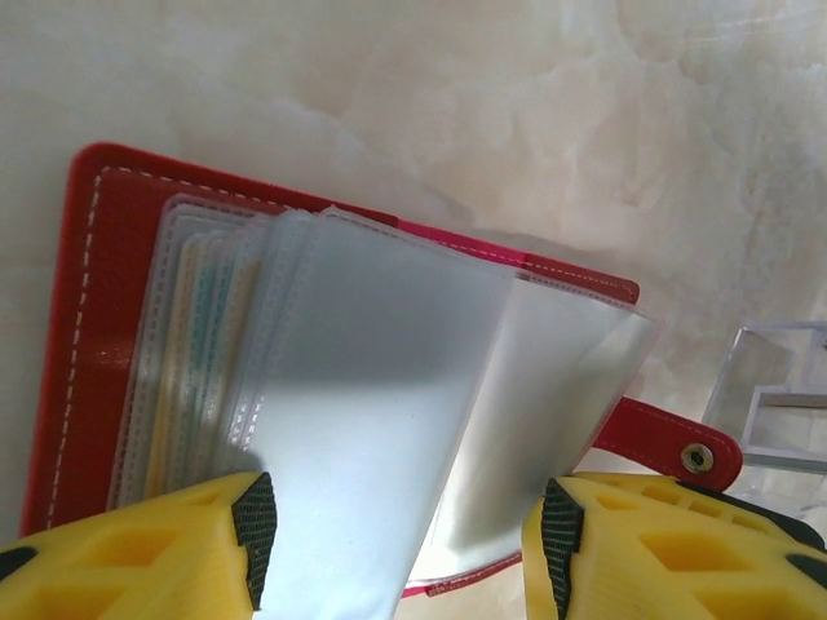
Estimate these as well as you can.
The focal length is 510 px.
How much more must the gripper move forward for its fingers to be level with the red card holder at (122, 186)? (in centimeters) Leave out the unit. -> 0.8
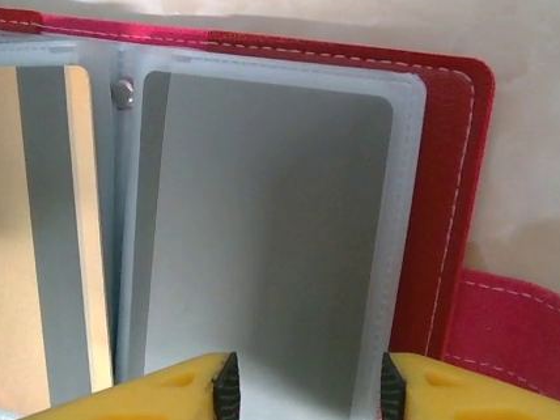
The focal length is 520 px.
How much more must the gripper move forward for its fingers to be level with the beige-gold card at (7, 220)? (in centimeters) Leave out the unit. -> 3.5
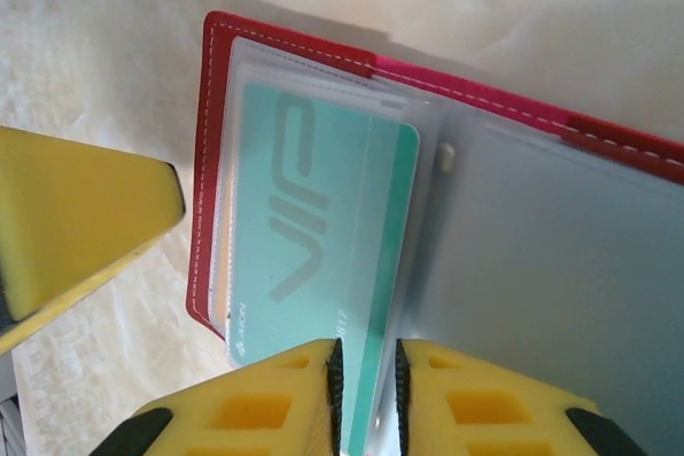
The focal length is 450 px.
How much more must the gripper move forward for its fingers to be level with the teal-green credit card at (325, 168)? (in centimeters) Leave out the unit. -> 3.3
